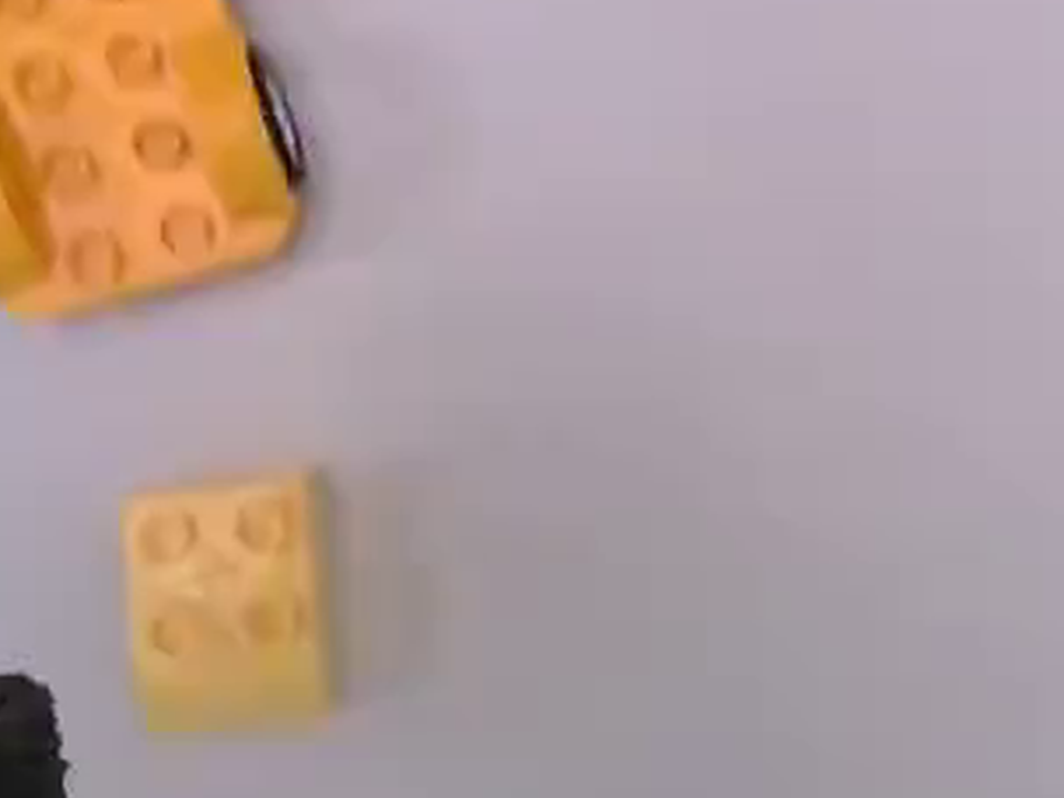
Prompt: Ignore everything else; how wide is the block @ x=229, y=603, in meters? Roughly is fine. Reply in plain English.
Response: A grasp on the block @ x=229, y=603 requires a jaw opening of about 0.03 m.

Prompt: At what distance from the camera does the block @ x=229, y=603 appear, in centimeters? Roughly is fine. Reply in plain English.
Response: The depth of the block @ x=229, y=603 is 24 cm.

